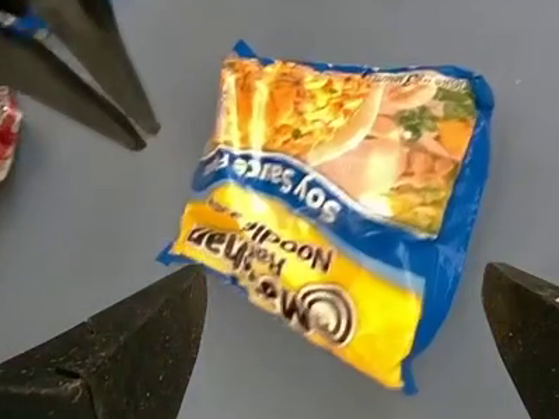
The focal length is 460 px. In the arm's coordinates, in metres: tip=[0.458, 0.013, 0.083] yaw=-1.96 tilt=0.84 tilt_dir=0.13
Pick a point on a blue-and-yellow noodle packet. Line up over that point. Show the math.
Blue-and-yellow noodle packet: at (329, 217)
Where the gripper would land: (411, 311)
Gap right in the image ≈ -0.024 m
Gap up in the image ≈ 0.032 m
Image right, in the arm's axes = (cos(yaw), sin(yaw)) = (cos(-1.96), sin(-1.96)) = (-0.379, -0.925)
Image up, in the arm's axes = (-sin(yaw), cos(yaw)) = (0.925, -0.379)
Move = gap right * image right + gap up * image up = -0.024 * (-0.379, -0.925) + 0.032 * (0.925, -0.379) = (0.039, 0.010) m
New position = tip + move = (0.458, 0.013) + (0.039, 0.010) = (0.497, 0.023) m
Distance to move = sqrt(0.039^2 + 0.010^2) = 0.040 m
Already lined up (within 0.02 m)? 0.040 >= 0.02, so no
